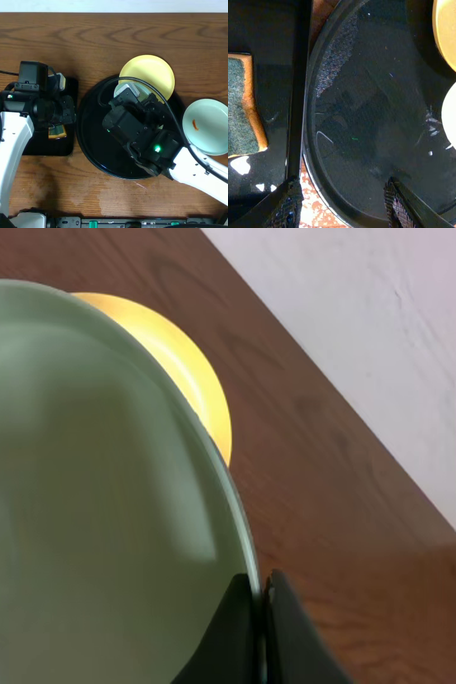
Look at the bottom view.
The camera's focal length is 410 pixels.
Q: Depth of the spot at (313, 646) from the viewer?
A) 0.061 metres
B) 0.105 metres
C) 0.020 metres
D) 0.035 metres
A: A)
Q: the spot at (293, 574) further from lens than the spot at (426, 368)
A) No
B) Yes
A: A)
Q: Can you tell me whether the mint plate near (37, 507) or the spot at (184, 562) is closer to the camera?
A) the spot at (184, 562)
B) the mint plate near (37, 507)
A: A)
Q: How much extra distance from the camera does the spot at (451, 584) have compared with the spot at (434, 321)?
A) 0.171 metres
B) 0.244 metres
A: B)
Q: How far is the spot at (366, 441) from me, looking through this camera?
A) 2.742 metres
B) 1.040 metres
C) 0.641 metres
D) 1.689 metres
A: C)
